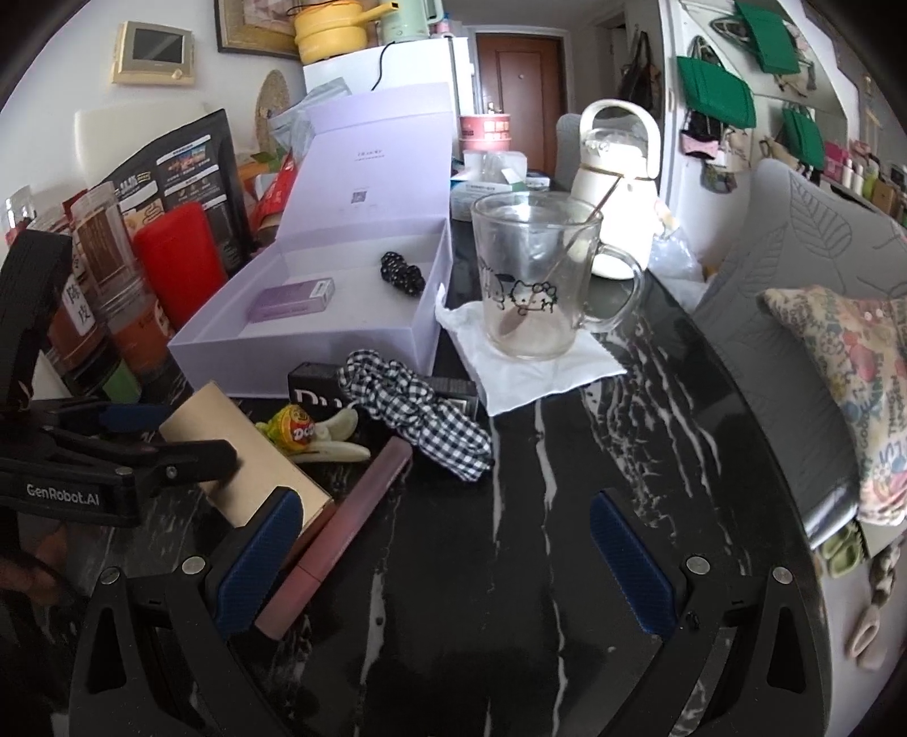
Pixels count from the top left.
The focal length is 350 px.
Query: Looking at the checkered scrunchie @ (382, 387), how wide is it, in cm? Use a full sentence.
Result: The true width of the checkered scrunchie @ (382, 387) is 2.7 centimeters.
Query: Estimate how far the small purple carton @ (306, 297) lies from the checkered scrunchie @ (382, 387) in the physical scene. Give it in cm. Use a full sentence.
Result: The checkered scrunchie @ (382, 387) and the small purple carton @ (306, 297) are 20.5 centimeters apart.
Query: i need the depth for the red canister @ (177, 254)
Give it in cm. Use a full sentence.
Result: The depth of the red canister @ (177, 254) is 28.4 centimeters.
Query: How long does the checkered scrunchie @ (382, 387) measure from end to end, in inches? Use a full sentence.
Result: The physical length of the checkered scrunchie @ (382, 387) comes to roughly 3.8 inches.
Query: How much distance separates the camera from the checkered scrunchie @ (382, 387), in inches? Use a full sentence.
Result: From where the picture was taken, the checkered scrunchie @ (382, 387) is about 6.9 inches away.
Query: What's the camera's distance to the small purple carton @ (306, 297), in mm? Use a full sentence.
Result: The small purple carton @ (306, 297) lies at roughly 324 millimeters from the camera.
